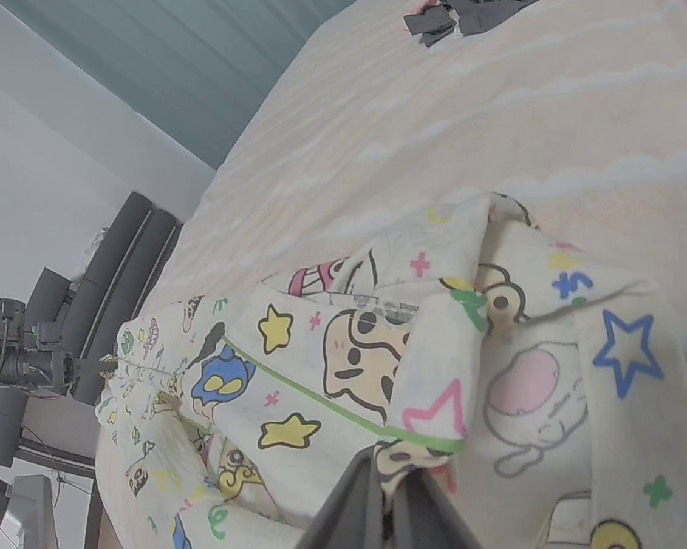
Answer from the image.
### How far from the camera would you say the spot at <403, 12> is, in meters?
Estimated at 0.443 m.

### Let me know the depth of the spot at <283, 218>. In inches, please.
11.1 in, roughly.

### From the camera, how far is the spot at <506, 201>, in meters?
About 0.113 m from the camera.

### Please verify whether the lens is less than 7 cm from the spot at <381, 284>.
nope

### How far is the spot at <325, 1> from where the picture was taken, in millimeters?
About 1105 mm from the camera.

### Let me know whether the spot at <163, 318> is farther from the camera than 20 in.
nope

